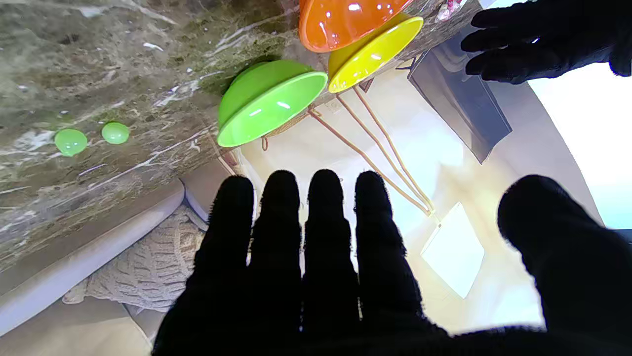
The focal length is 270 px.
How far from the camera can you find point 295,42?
0.303m

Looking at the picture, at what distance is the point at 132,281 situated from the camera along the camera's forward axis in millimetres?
450

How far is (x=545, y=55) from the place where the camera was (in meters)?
0.213

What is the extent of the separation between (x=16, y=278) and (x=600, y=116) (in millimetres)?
1789

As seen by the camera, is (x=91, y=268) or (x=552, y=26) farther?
(x=91, y=268)

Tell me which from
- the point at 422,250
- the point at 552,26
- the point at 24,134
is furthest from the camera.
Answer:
the point at 422,250

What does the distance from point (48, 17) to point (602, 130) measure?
64.20 inches

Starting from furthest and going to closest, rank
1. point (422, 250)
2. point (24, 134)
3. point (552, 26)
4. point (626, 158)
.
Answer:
point (626, 158) > point (422, 250) > point (552, 26) > point (24, 134)

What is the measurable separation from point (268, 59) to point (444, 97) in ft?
3.100

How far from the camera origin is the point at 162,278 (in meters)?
0.462

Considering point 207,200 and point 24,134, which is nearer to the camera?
point 24,134

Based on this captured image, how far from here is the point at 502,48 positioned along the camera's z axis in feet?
0.850

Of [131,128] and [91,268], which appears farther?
[91,268]

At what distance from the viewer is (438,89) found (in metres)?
1.053

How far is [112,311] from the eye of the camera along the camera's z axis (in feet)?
1.411

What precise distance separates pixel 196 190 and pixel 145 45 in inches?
16.29

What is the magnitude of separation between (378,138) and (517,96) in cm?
90.9

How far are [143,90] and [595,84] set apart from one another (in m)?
1.522

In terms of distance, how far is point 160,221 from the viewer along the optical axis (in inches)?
20.07

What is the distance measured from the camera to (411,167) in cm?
85.3

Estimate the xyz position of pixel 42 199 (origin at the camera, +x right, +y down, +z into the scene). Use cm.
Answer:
(-30.3, 2.6, 29.3)

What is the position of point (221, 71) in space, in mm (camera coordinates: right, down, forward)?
(-94, -102, 267)

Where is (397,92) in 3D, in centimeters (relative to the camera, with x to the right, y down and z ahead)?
(28.6, -29.0, 95.1)
